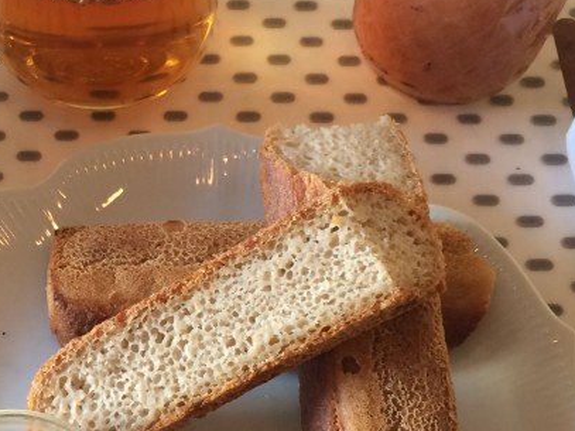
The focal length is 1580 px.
<question>Give an estimate of the distance between the thick slice of toast at <187, 248> and the spot at pixel <40, 328>.</question>
<answer>Approximately 4.4 cm.</answer>
<question>Give an estimate of the distance between the spot at pixel <411, 23> and the spot at pixel <430, 89>.</question>
<answer>Approximately 2.4 cm.</answer>
<question>I'd like the distance from the camera to the spot at pixel <40, 328>.</question>
<answer>Looks like 41.5 cm.</answer>
<question>What's the distance to the thick slice of toast at <187, 248> from the camera position?</question>
<answer>Close to 41.1 cm.</answer>
<question>Is the gap between the camera and the spot at pixel <110, 383> smaller than 20 cm?</question>
<answer>Nope.</answer>
